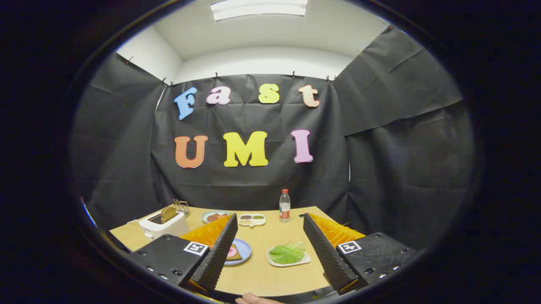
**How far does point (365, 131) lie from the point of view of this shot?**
83.5 centimetres

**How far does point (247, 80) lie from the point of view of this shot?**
110.0 centimetres

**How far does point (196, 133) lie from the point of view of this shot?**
101.4 centimetres

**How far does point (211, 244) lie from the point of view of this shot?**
7.0 centimetres

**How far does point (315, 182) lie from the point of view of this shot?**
108.4 centimetres

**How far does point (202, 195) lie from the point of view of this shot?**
94.8 centimetres

